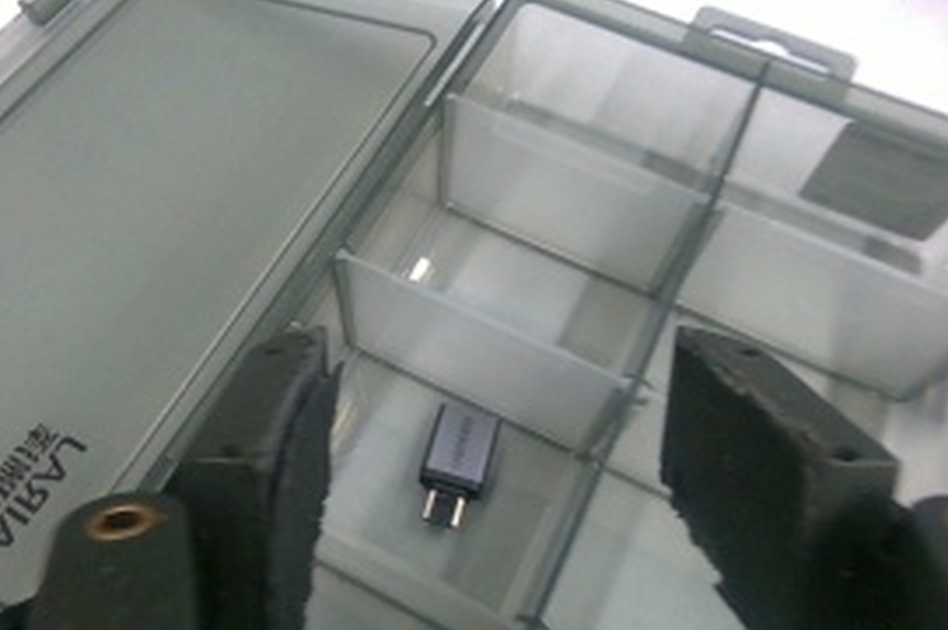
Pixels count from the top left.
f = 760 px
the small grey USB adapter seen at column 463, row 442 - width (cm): 1.5
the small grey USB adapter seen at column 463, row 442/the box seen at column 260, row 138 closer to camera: small grey USB adapter
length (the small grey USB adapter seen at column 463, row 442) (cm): 2.7
